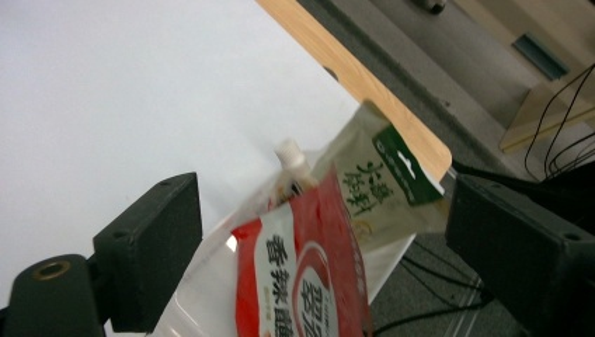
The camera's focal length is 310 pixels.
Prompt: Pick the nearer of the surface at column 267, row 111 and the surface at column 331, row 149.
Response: The surface at column 331, row 149

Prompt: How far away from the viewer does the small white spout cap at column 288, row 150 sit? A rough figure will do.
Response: 216 mm

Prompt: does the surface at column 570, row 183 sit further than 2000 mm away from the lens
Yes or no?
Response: No

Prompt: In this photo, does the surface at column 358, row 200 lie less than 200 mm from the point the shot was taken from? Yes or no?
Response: No

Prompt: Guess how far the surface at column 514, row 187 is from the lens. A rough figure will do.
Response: 1165 mm

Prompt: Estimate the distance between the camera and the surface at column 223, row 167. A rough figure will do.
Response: 367 mm

